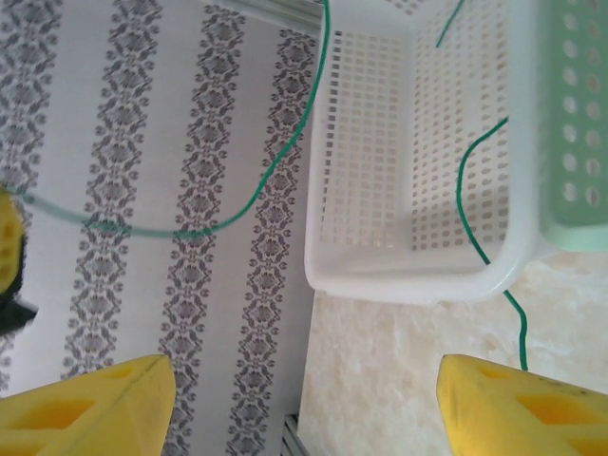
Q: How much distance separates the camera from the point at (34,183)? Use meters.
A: Roughly 0.545 metres.
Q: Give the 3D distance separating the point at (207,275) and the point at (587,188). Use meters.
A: Best guess: 0.554 metres.
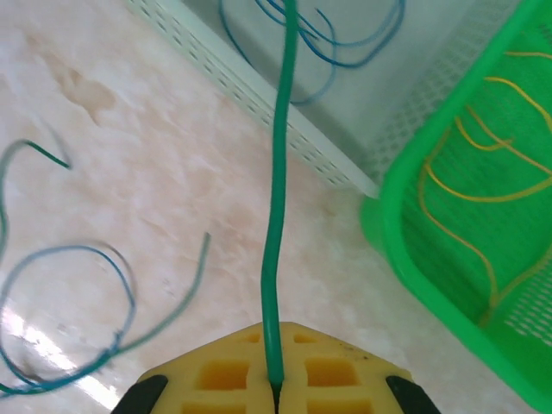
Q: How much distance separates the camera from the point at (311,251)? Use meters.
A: Roughly 0.305 metres.
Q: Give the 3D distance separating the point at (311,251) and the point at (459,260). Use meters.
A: Best guess: 0.162 metres.
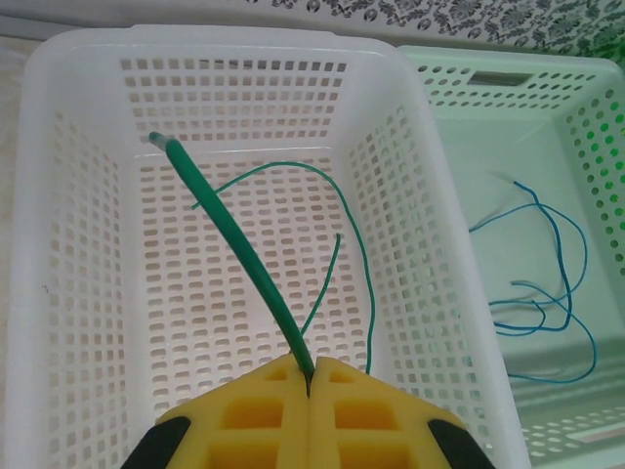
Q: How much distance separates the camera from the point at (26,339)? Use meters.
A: Roughly 0.187 metres.
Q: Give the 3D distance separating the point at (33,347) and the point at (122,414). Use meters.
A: Best guess: 0.100 metres.
